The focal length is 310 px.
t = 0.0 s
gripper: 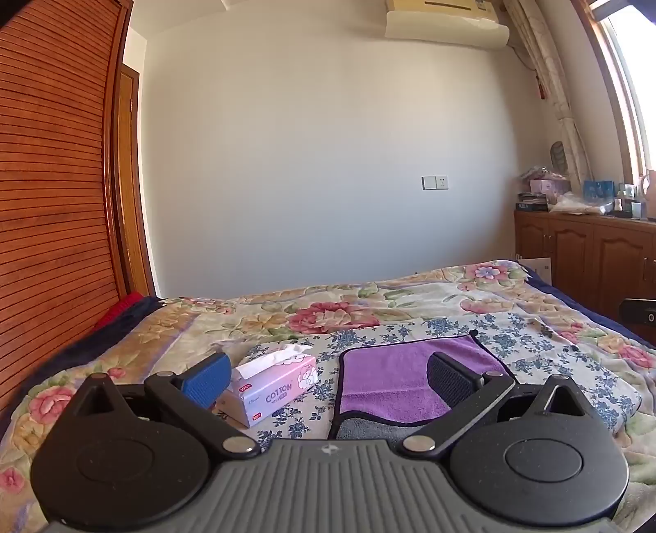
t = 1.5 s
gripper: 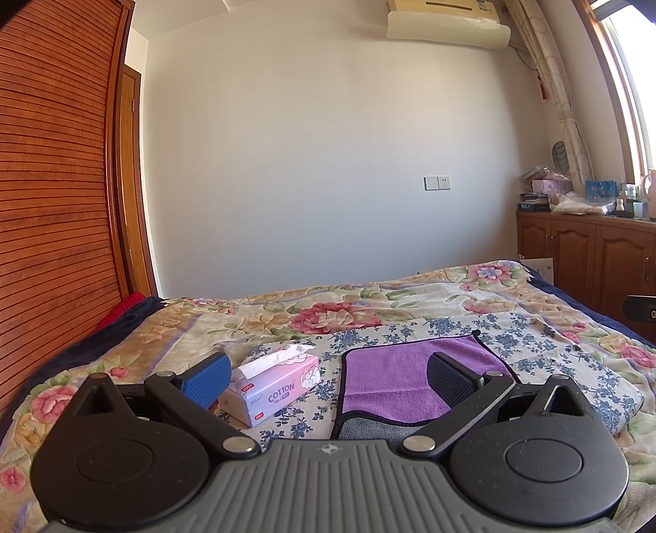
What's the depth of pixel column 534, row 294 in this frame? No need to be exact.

0.8m.

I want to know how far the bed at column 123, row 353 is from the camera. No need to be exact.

0.6m.

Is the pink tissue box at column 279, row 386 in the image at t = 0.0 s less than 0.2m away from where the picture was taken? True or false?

False.

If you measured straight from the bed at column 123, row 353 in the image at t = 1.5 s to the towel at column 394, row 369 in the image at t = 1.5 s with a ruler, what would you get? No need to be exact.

0.6m.

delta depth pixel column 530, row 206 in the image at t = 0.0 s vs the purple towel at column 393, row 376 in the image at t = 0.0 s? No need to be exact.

1.1m.

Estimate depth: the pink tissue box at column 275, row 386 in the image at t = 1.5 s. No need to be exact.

0.4m.

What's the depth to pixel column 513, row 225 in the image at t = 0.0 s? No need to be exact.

1.8m.

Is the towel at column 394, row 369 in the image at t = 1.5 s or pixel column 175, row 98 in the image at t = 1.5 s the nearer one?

The towel at column 394, row 369 in the image at t = 1.5 s.

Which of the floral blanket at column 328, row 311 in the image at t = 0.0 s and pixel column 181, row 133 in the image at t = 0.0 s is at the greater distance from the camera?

Pixel column 181, row 133 in the image at t = 0.0 s.

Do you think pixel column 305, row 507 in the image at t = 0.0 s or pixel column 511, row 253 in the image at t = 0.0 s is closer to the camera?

Pixel column 305, row 507 in the image at t = 0.0 s.

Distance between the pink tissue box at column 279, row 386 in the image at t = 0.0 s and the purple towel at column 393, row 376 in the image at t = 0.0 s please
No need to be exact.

0.2m.

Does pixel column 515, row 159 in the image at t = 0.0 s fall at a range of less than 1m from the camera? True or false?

False.

